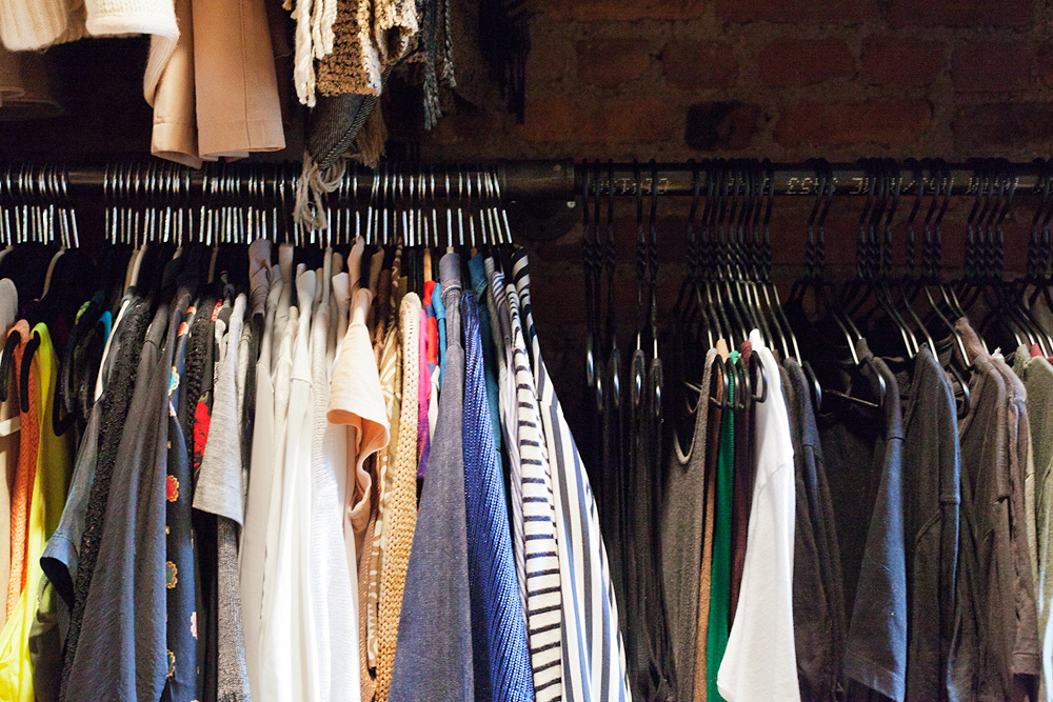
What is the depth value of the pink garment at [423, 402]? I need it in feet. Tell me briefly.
Roughly 4.7 feet.
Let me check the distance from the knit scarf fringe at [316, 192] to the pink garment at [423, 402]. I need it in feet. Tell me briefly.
About 1.1 feet apart.
